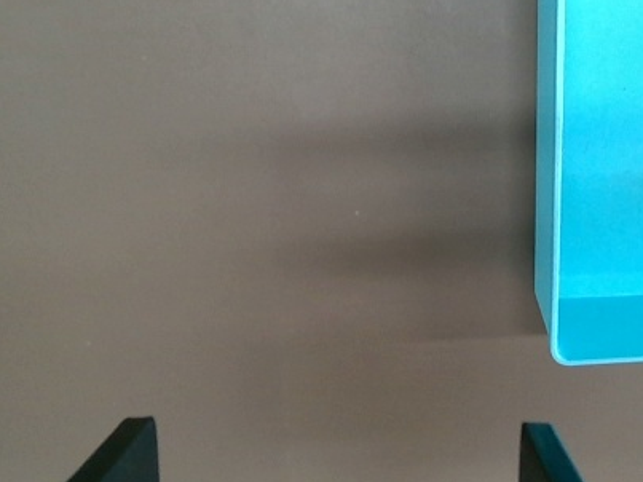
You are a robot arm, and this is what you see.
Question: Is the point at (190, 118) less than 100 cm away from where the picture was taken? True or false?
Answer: True.

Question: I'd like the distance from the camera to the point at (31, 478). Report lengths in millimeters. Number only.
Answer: 662

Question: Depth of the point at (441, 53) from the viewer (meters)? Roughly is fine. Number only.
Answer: 0.48

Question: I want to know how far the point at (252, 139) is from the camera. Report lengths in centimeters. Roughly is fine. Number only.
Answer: 53

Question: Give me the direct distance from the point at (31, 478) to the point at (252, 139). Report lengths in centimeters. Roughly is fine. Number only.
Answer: 42

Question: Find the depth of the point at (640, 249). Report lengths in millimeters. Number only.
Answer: 515

